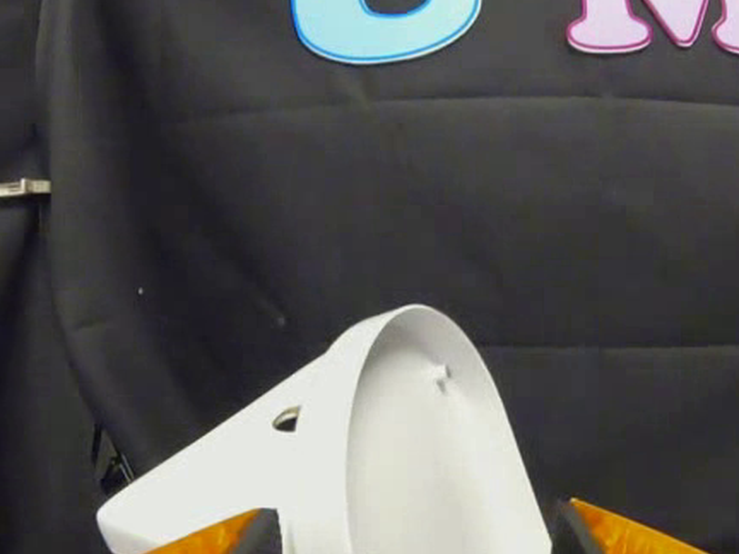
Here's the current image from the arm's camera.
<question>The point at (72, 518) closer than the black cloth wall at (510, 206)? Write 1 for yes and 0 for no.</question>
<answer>0</answer>
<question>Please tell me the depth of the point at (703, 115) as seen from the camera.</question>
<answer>629 millimetres.</answer>
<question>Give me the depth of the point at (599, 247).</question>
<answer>726 millimetres.</answer>
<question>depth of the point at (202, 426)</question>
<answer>1049 millimetres.</answer>
